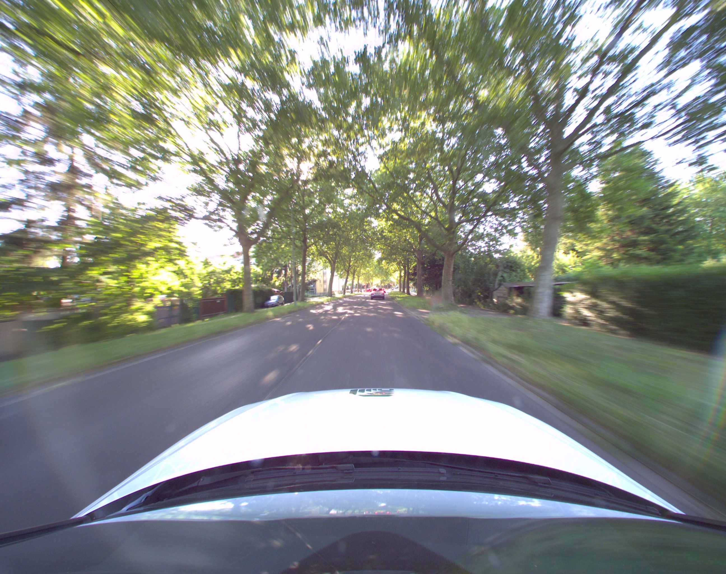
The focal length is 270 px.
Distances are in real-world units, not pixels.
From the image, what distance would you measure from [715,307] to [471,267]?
2640cm

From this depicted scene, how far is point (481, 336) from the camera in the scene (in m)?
7.37

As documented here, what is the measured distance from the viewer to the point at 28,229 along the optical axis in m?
12.8

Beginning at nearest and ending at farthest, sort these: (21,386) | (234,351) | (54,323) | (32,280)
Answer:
(21,386) < (234,351) < (32,280) < (54,323)

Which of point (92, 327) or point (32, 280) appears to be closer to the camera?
point (32, 280)

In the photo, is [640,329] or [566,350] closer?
[566,350]

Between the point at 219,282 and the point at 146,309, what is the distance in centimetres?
1341

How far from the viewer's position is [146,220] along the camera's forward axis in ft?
33.2

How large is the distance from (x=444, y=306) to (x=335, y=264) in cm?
2789

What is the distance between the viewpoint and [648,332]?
10.3 meters

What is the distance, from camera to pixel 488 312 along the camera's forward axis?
22676mm

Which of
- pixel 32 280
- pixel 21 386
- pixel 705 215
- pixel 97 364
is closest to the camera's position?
pixel 21 386

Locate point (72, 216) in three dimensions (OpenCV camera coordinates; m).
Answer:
(-17.38, -3.98, 15.96)

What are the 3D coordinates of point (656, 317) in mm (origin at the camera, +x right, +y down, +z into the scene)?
(10572, 1156, 9963)

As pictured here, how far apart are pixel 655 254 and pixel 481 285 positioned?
704 inches

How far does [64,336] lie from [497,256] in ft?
102

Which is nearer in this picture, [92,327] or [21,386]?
[21,386]

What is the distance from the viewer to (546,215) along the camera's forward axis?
10.3m

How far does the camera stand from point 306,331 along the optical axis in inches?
405

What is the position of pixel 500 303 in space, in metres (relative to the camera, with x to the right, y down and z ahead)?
(11.73, 1.56, 24.13)

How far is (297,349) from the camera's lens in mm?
7053

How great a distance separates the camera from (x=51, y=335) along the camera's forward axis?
36.6 feet

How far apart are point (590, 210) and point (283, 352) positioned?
15.4 metres
